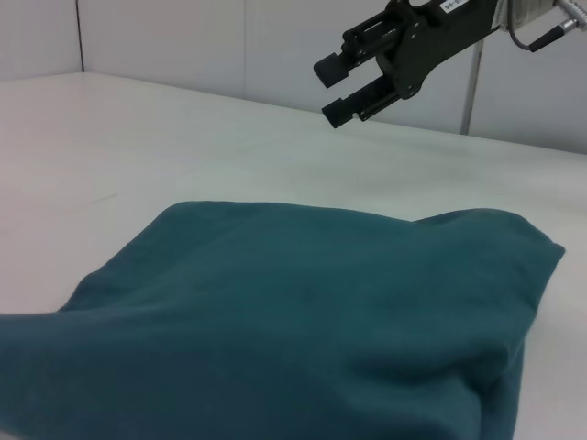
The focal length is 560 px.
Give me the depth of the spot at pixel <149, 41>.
~1034mm
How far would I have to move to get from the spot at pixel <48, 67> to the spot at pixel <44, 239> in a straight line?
~757mm
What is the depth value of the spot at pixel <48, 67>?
~1053mm
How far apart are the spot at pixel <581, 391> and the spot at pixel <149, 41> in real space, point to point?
~951mm
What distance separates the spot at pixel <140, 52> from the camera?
~1051mm
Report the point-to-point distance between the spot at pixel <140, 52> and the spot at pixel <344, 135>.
~496mm
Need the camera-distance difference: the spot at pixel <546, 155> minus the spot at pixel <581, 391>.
~424mm
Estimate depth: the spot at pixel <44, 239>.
~414mm
